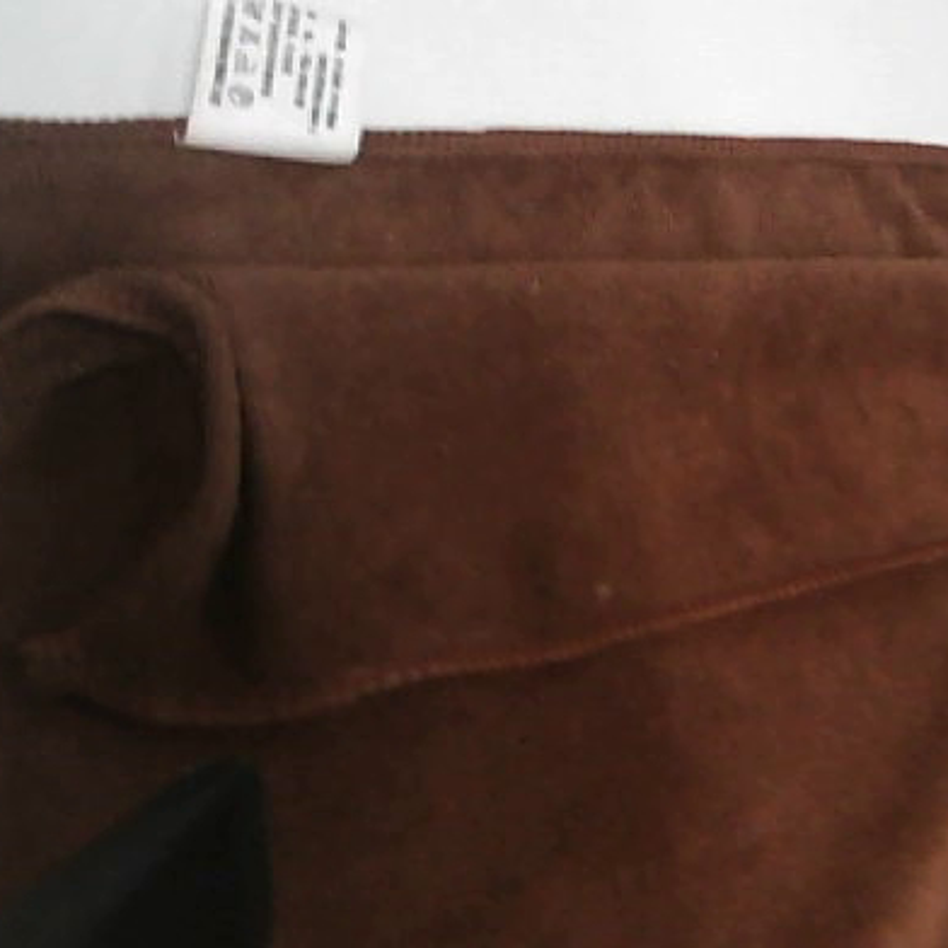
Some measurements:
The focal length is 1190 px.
the turned-over strip lateral offset from jaws - Right: 0.012m.
the small white tag along-axis distance ahead of gripper - 0.102m.
end effector to the turned-over strip axial - 0.108m.
left/right shift for the small white tag - Left: 0.053m.
in-hand camera vertical offset from the gripper axis to the small white tag - Up: 0.072m.
